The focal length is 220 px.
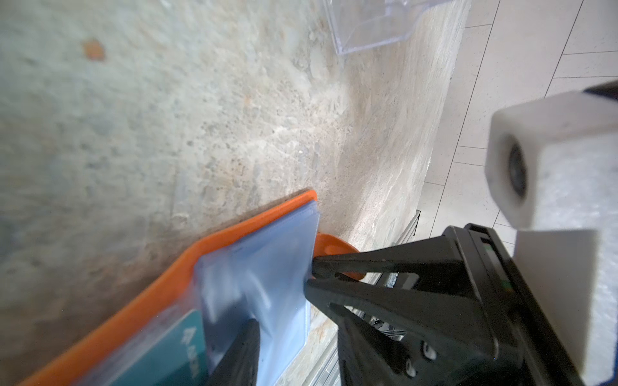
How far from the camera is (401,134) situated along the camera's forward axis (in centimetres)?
25.1

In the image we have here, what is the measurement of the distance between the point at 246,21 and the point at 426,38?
10.18 inches

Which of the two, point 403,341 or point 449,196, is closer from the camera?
point 403,341

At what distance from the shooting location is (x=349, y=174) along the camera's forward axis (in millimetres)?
158

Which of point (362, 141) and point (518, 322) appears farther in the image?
point (362, 141)

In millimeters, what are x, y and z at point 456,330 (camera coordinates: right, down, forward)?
(62, 46, 84)

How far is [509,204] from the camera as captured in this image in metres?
0.07

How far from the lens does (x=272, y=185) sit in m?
0.09

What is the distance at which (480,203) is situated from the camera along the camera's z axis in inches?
21.69

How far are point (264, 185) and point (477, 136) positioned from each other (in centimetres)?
64.0

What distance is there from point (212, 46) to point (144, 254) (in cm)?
5.7

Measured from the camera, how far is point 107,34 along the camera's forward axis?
4.4cm

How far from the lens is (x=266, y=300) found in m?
0.10

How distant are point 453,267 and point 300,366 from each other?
0.456 feet

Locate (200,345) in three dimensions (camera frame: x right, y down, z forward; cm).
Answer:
(-3.3, 4.4, 7.2)

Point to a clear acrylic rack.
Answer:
(374,30)

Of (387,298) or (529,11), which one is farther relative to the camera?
(529,11)

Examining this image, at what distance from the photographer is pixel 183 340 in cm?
6.8
